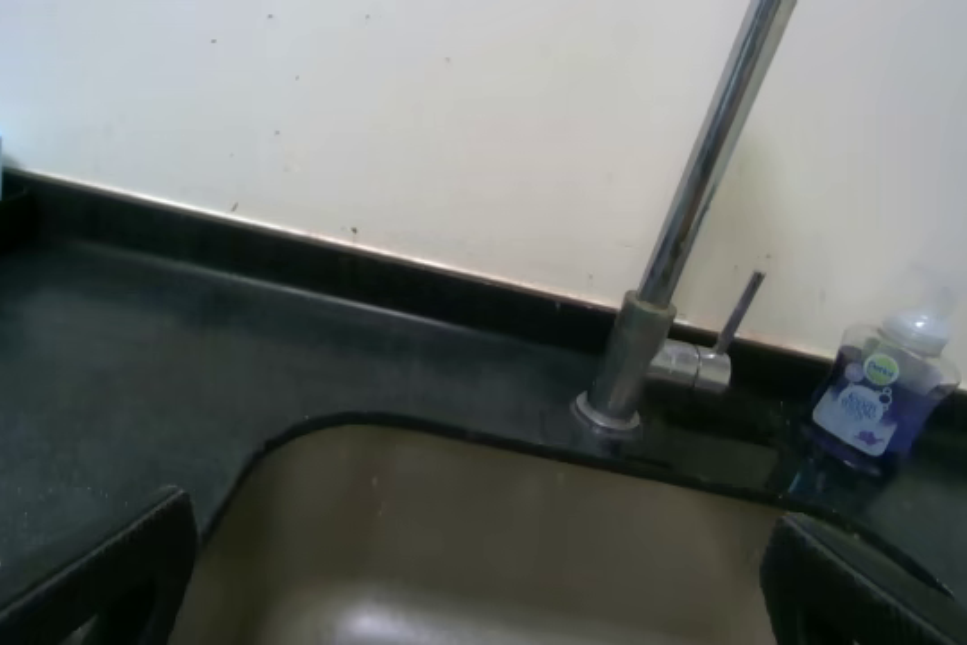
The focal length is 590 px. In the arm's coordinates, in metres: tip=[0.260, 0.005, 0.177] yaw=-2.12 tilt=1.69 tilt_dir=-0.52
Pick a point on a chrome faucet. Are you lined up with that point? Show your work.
Chrome faucet: at (643, 355)
Where the gripper would land if lowered vertically: below the picture
Error right in the picture ~ 0.117 m
Error up in the picture ~ 0.286 m
Picture right, in the arm's axes = (cos(yaw), sin(yaw)) = (cos(-2.12), sin(-2.12)) = (-0.522, -0.853)
Picture up, in the arm's axes = (-sin(yaw), cos(yaw)) = (0.853, -0.522)
Move = error right * picture right + error up * picture up = 0.117 * (-0.522, -0.853) + 0.286 * (0.853, -0.522) = (0.183, -0.249) m
Target = tip + move = (0.260, 0.005) + (0.183, -0.249) = (0.443, -0.244) m
Distance to move = sqrt(0.183**2 + (-0.249)**2) = 0.309 m
Lined up (within 0.02 m)? 0.309 >= 0.02, so no
